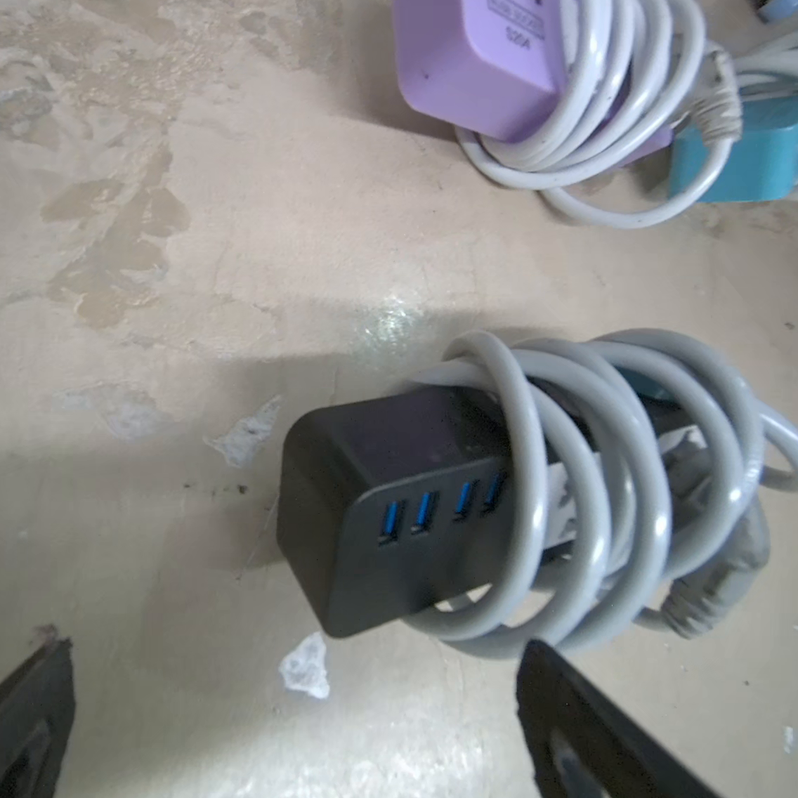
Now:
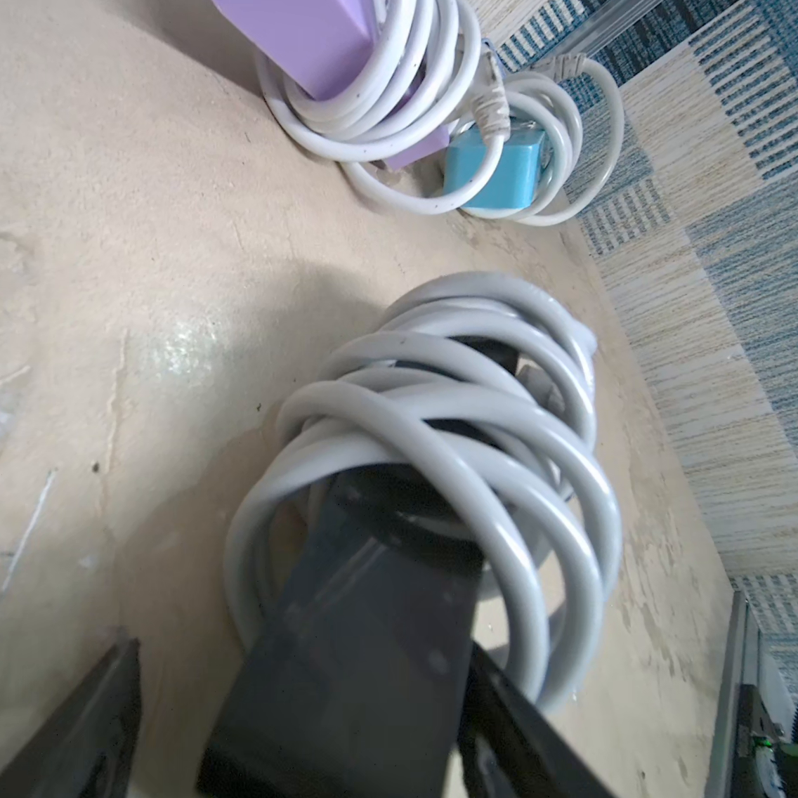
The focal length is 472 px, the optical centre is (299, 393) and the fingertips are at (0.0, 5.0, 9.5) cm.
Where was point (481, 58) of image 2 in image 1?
[704, 59]
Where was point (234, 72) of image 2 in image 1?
[432, 128]
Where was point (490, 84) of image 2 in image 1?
[714, 86]
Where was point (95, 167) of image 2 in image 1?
[319, 247]
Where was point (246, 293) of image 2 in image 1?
[428, 330]
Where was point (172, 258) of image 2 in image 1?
[370, 307]
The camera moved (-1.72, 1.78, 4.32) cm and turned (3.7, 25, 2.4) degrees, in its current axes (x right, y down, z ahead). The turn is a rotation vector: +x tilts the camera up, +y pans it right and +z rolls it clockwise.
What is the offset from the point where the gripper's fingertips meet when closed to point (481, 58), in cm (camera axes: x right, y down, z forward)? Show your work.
In image 1: (704, 59)
Lens distortion: small
Corrected for the turn = (704, 59) rotated by (-3.7, -25, -2.4) degrees = (414, 155)
Disparity in y = 155 - 58 = 97 px
Pixels from centre = 155 - 393 = -238 px
Depth = (focal length * move down - pixels from centre * move ahead) / disparity = (472 * 1.78 - (-238) * 4.32) / 97 = (840.16 - (-1028.16)) / 97 = 1868.32 / 97 = 19.3 cm
Right of the camera ≈ 7.5 cm
Down from the camera ≈ -12.9 cm
Offset = (right, down, depth) - fingertips = (7.5, -12.9, 19.3) - (0.0, 5.0, 9.5) = (7.5, -17.9, 9.8) cm
If I closed now, would that point be between the fingertips? no
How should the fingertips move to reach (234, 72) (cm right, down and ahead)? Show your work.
In image 1: (432, 128)
Lens distortion: small
Corrected for the turn = (432, 128) rotated by (-3.7, -25, -2.4) degrees = (211, 171)
Disparity in y = 171 - 72 = 99 px
Pixels from centre = 171 - 393 = -222 px
Depth = (focal length * move down - pixels from centre * move ahead) / disparity = (472 * 1.78 - (-222) * 4.32) / 99 = (840.16 - (-959.04)) / 99 = 1799.2 / 99 = 18.2 cm
Right of the camera ≈ -2.4 cm
Down from the camera ≈ -11.6 cm
Offset = (right, down, depth) - fingertips = (-2.4, -11.6, 18.2) - (0.0, 5.0, 9.5) = (-2.4, -16.6, 8.7) cm
If I closed now, would that point be between the fingertips? no
